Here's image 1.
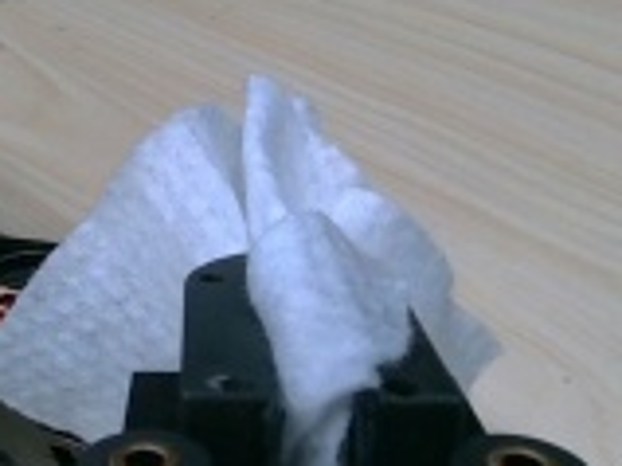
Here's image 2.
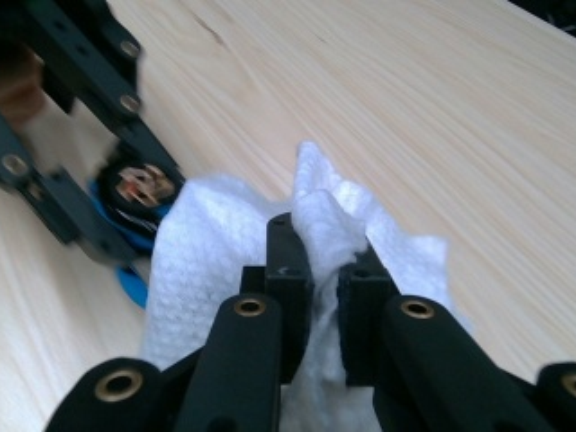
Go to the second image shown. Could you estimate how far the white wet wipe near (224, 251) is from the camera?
The scene depth at the white wet wipe near (224, 251) is 100 mm.
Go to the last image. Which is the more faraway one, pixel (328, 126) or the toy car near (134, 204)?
Depth comparison of pixel (328, 126) and the toy car near (134, 204): the farther is pixel (328, 126).
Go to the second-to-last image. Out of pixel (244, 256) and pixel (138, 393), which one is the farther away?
For pixel (244, 256) versus pixel (138, 393), the deeper object is pixel (244, 256).
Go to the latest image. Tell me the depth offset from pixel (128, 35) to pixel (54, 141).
The depth gap between pixel (128, 35) and the farther pixel (54, 141) is 71 mm.
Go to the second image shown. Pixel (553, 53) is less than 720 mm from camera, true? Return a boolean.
True
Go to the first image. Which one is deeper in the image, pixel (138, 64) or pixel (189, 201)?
Between pixel (189, 201) and pixel (138, 64), the one lying at greater depth is pixel (138, 64).
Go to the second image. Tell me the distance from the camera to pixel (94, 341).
Pixel (94, 341) has a depth from the camera of 157 mm.
